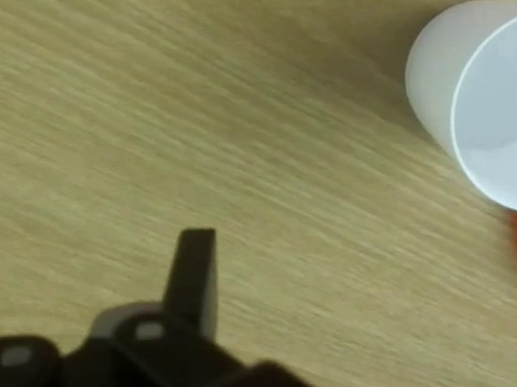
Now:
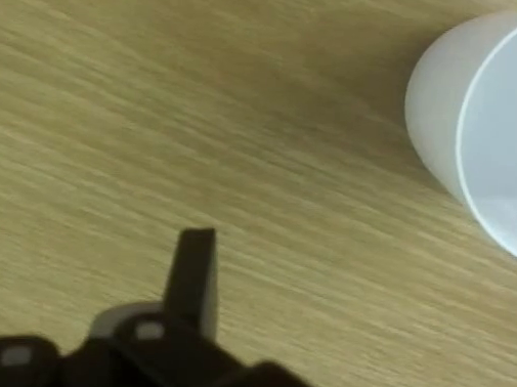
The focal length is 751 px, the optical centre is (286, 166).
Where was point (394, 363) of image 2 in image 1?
[377, 277]
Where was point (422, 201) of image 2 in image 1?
[412, 147]
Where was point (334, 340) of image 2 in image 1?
[330, 255]
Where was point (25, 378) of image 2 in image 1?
on the gripper
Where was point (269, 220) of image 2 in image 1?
[286, 154]
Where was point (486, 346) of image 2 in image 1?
[452, 268]
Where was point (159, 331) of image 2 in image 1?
on the gripper
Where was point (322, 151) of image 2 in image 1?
[335, 100]
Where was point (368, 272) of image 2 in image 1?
[362, 202]
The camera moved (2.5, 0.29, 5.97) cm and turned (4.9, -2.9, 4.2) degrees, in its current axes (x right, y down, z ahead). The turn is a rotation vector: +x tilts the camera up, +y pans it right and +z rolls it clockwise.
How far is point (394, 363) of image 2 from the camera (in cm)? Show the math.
Same point in image 1: (377, 277)
Lens distortion: small
With the camera's turn undone = (377, 277) rotated by (-4.9, 2.9, -4.2) degrees = (428, 336)
Shift in x = 428 − 394 = 34 px
Pixels from centre = 428 − 286 = 142 px
Depth = (focal length × move right − pixels from centre × move ahead) ÷ shift = (751 × 2.5 − 142 × 5.97) ÷ 34 = (1877.5 − 847.74) ÷ 34 = 1029.76 ÷ 34 = 30.3 cm
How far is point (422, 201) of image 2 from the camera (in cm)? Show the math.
Same point in image 1: (412, 147)
Lens distortion: small
With the camera's turn undone = (412, 147) rotated by (-4.9, 2.9, -4.2) degrees = (452, 201)
Shift in x = 452 − 422 = 30 px
Pixels from centre = 452 − 286 = 166 px
Depth = (focal length × move right − pixels from centre × move ahead) ÷ shift = (751 × 2.5 − 166 × 5.97) ÷ 30 = (1877.5 − 991.02) ÷ 30 = 886.48 ÷ 30 = 29.5 cm
